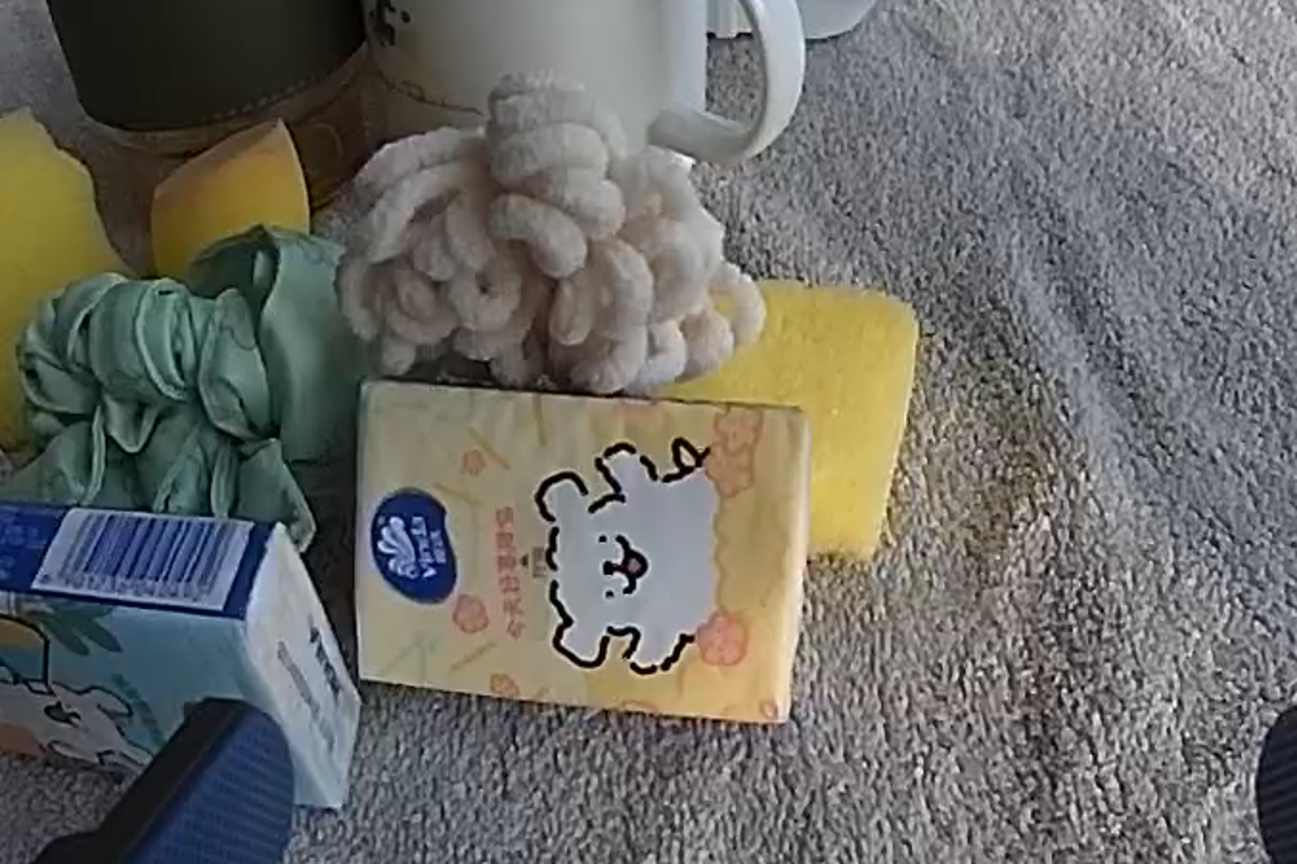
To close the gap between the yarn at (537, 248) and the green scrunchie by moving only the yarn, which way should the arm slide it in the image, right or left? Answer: left
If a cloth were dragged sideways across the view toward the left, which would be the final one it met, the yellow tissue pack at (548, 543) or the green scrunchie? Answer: the green scrunchie
